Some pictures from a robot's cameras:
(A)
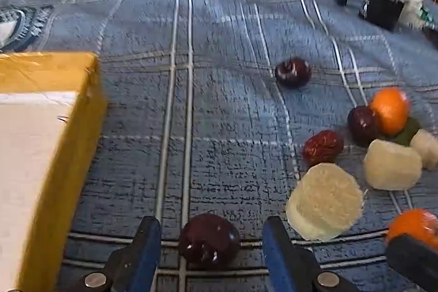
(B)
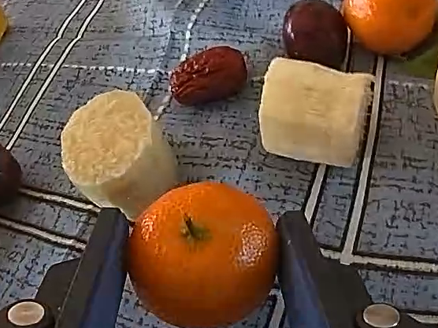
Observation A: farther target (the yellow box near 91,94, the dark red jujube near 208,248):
yellow box
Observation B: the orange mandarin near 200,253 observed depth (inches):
4.0
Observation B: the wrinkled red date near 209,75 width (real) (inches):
0.8
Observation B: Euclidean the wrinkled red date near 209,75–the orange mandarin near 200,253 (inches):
3.6
